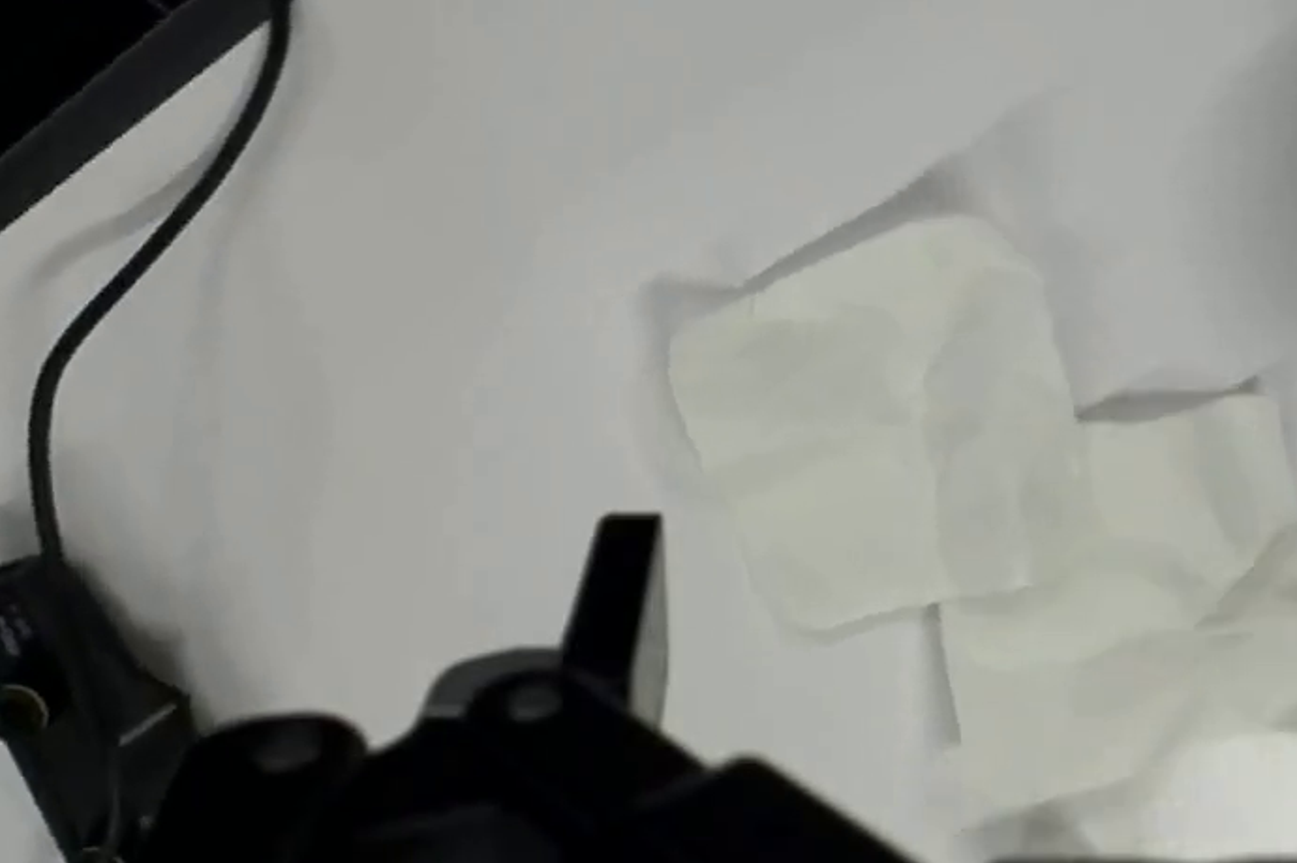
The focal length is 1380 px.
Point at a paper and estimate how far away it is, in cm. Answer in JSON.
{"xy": [869, 383], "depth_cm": 43.3}
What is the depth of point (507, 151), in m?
0.43
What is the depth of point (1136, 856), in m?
0.47
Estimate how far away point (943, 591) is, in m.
0.44
